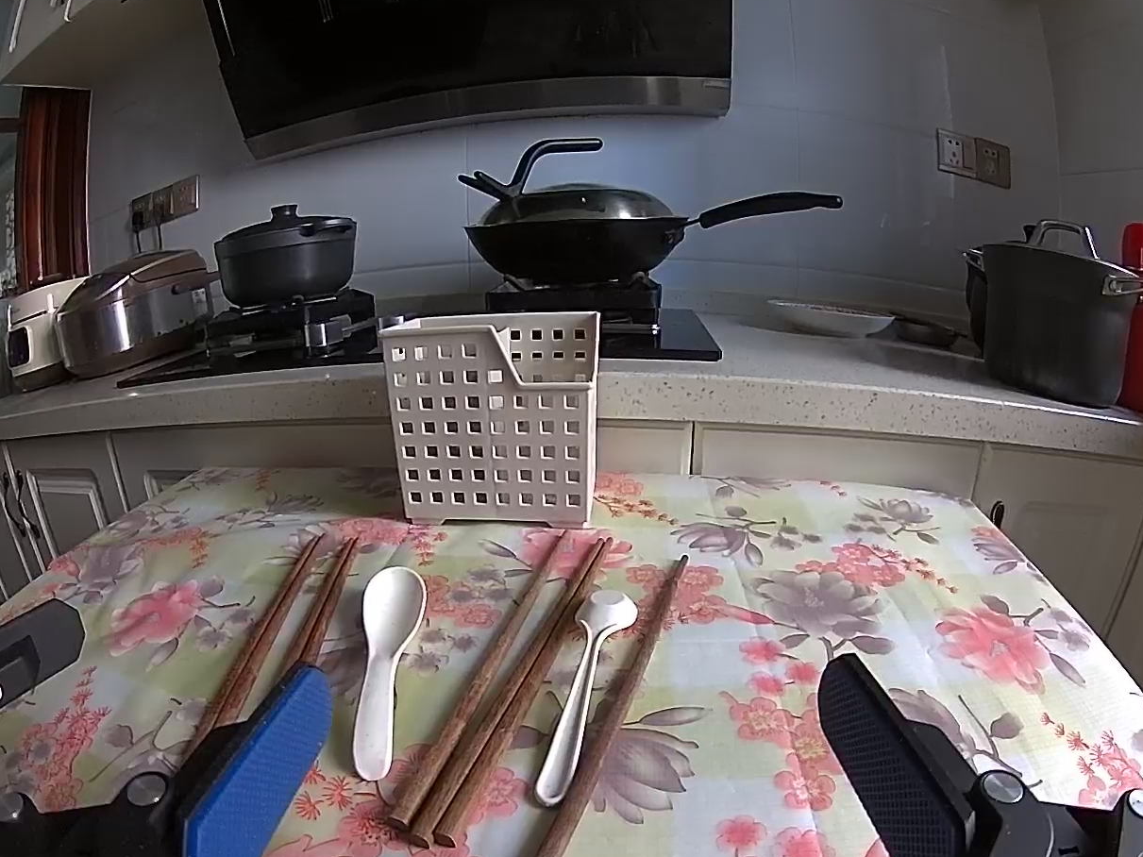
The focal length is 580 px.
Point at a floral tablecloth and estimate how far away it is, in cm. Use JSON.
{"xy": [809, 635], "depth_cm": 29.6}
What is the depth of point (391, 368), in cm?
37.7
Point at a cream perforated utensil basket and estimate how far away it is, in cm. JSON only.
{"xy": [496, 428], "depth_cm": 39.2}
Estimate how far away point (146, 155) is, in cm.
94.5
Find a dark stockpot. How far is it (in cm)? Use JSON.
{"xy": [1053, 314], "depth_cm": 41.4}
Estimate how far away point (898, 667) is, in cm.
26.2
